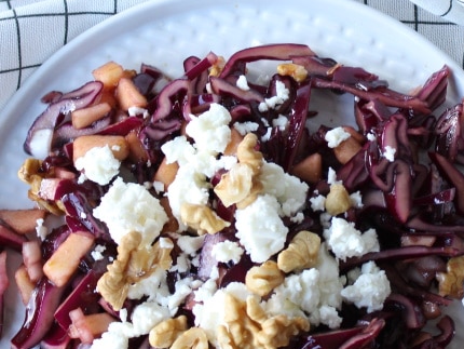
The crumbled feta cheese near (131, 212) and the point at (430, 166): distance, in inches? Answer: 5.3 in
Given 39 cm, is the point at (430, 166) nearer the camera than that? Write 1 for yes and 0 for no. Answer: 0
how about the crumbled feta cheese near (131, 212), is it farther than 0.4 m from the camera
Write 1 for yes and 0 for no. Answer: 1
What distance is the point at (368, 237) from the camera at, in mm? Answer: 682 mm
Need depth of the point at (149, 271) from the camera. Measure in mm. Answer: 677 mm
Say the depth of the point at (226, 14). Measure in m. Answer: 0.737 m
